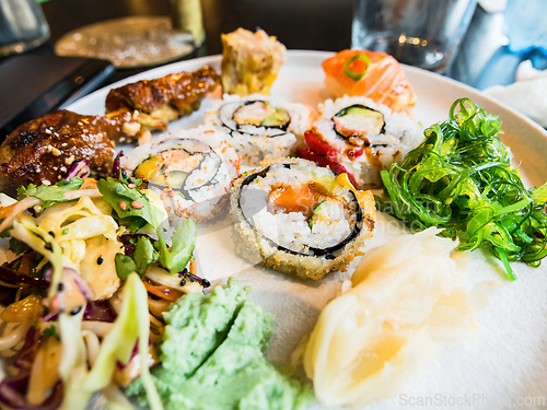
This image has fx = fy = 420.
### I'm checking: the breaded sushi roll at 300,218 further than 30 centimetres from the camera? (Y/N)
N

### So how far away from us is the glazed chicken piece at 162,97 in this picture? Reply in plain English.
The glazed chicken piece at 162,97 appears at a camera distance of 19.8 centimetres.

### Which is farther away in this picture, the green herb garnish at 50,191 or the salmon nigiri? Reply in plain English.
In this photo, of the green herb garnish at 50,191 and the salmon nigiri, the more distant one is the salmon nigiri.

### Which one is less deep in the scene, point 32,285 or point 265,55? Reply in plain English.
Of point 32,285 and point 265,55, nearest the camera position is point 32,285.

### Can you tell how far point 523,130 is from the camera? Reply in plain English.
The depth at point 523,130 is 18.8 centimetres.

### Can you measure the glazed chicken piece at 162,97 to point 255,197? Reply in plain English.
The direct distance between the glazed chicken piece at 162,97 and point 255,197 works out to 7.4 centimetres.

### Work out how far point 255,197 is from the camera's viewpoint. Reply in plain English.
Point 255,197 lies at roughly 16.2 centimetres from the camera.

